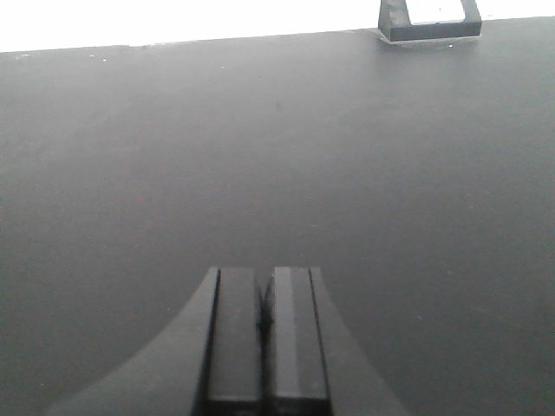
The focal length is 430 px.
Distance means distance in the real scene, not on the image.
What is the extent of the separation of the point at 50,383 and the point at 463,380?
227mm

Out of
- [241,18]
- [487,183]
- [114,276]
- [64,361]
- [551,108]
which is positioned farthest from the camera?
[241,18]

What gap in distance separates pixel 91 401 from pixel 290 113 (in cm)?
48.5

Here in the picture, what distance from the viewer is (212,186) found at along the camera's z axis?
0.406 m

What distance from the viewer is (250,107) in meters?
0.554

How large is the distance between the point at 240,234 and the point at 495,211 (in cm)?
20.5

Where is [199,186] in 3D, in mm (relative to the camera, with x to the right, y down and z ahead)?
(-64, -2, 407)

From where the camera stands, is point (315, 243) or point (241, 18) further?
point (241, 18)

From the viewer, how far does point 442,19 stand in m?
0.695

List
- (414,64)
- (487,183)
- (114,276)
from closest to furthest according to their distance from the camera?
(114,276)
(487,183)
(414,64)

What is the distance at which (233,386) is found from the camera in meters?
0.077

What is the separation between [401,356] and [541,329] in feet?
0.288

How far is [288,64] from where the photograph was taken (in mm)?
679

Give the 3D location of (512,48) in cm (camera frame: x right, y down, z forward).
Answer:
(38.3, -22.0, 67.3)

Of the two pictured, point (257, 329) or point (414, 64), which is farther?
point (414, 64)

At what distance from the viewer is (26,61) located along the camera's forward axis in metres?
0.767

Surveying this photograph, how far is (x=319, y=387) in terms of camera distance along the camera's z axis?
2.90 inches

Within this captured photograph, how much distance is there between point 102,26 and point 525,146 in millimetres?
725

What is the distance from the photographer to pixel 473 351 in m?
0.244

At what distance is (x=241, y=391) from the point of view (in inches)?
2.98

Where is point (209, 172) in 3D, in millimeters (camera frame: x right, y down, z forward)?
(-58, -16, 426)

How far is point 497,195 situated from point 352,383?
0.342 meters
